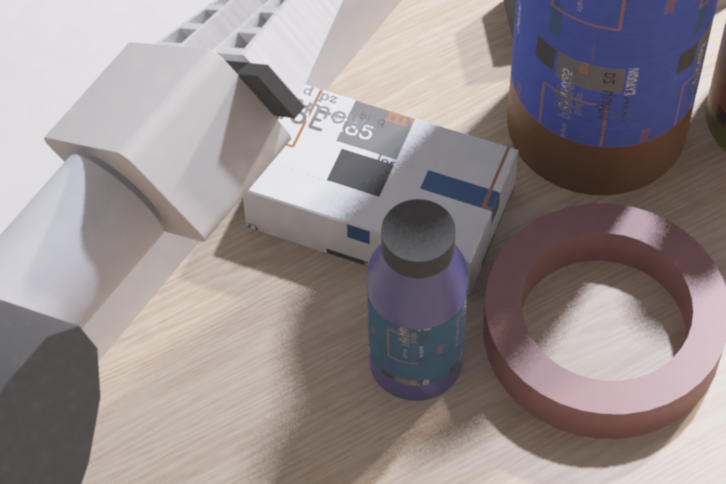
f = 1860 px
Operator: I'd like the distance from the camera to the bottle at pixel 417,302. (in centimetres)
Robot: 76.2 centimetres
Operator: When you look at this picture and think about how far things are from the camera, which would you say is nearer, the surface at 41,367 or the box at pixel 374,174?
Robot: the surface at 41,367
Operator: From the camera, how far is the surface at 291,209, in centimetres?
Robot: 85.1 centimetres
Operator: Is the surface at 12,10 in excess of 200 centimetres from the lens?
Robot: no
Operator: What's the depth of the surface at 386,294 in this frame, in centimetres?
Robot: 76.6 centimetres
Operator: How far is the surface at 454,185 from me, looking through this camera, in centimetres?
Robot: 85.2 centimetres
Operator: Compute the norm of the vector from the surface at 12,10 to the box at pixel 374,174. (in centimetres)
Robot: 22.4 centimetres
